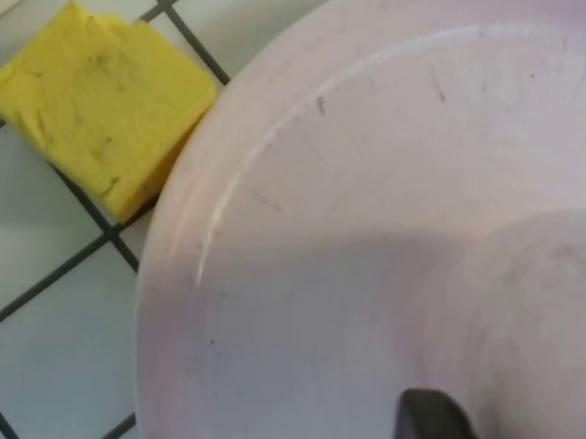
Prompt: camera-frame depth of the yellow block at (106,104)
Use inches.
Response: Around 6.8 inches.

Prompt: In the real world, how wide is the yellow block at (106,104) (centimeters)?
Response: Around 4.3 centimeters.

